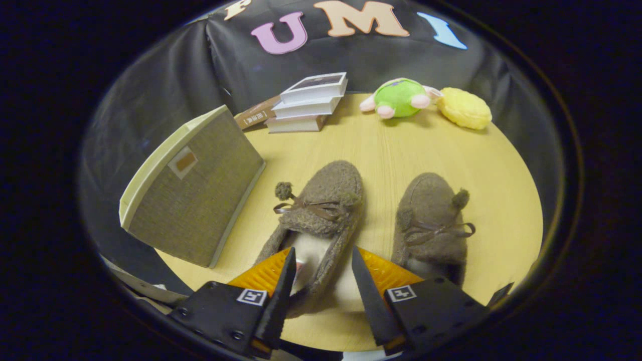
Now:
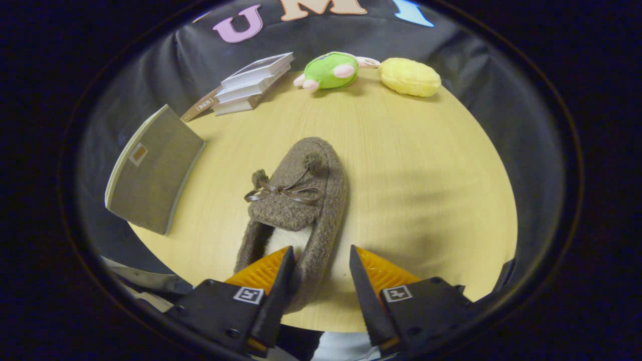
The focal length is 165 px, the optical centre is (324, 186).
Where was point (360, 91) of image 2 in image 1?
[426, 121]
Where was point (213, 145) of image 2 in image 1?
[275, 166]
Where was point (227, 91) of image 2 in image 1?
[288, 106]
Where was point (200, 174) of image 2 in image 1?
[262, 199]
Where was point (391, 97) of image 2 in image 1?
[454, 130]
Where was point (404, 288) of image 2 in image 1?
on the gripper
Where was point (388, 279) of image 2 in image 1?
on the gripper
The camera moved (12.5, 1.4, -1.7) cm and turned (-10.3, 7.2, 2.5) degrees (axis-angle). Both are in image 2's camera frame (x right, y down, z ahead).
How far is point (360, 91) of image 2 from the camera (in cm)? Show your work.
Match in image 1: (426, 121)
Lens distortion: too large to triangulate
Estimated depth: about 34.4 cm
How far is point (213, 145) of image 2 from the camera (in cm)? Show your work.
Match in image 1: (275, 166)
Lens distortion: too large to triangulate
Estimated depth: about 33.2 cm
